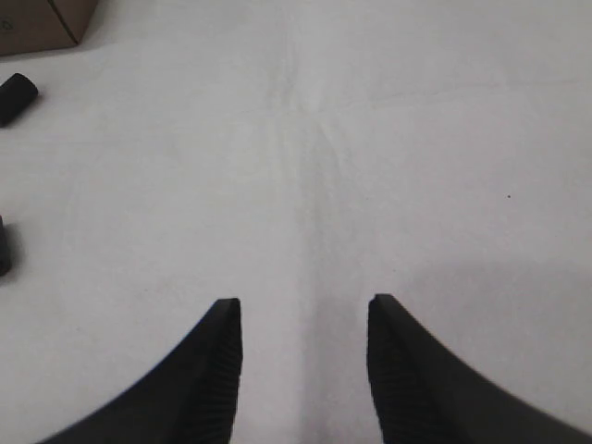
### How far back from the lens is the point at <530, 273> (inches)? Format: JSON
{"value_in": 7.8}

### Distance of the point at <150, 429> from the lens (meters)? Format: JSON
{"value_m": 0.067}

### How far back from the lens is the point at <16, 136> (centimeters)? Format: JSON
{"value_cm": 29.0}

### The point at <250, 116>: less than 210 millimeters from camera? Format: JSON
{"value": false}

